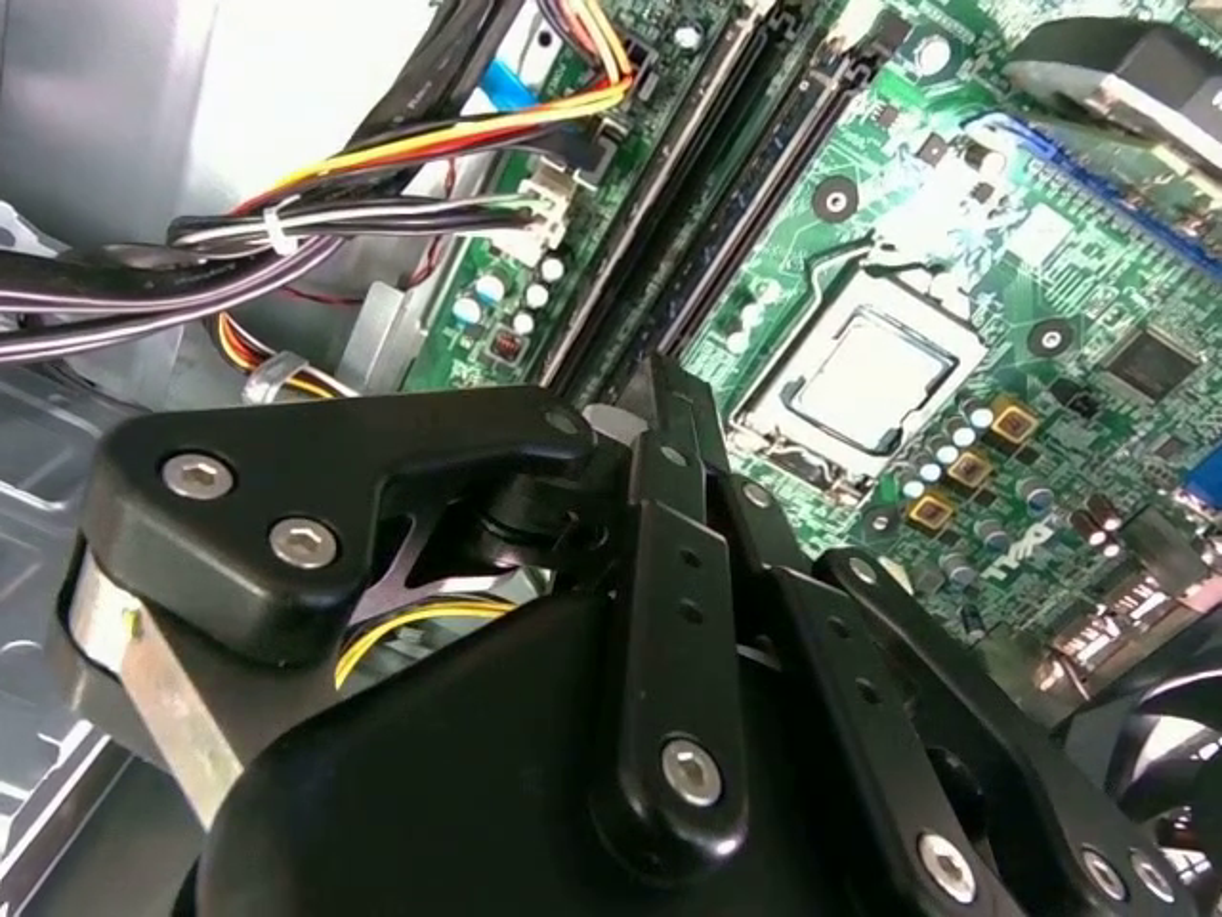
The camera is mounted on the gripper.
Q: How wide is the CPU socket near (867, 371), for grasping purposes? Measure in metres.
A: About 0.056 metres
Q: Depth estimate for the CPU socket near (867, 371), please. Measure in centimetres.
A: About 21.8 centimetres
